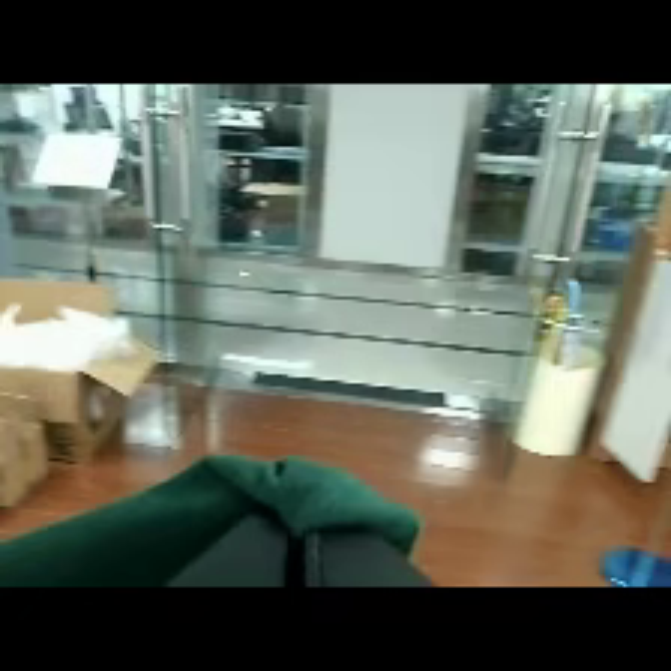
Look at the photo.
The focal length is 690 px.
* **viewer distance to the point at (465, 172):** 2.219 metres
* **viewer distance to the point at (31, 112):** 2.209 metres
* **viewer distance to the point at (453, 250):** 2.330 metres
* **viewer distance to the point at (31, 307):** 2.157 metres
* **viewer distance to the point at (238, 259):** 2.468 metres
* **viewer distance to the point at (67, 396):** 1.929 metres
